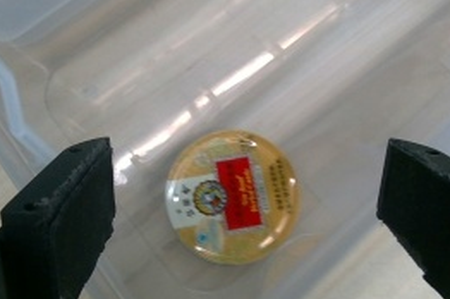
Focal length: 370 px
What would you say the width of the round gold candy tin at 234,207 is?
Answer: 6.8 cm
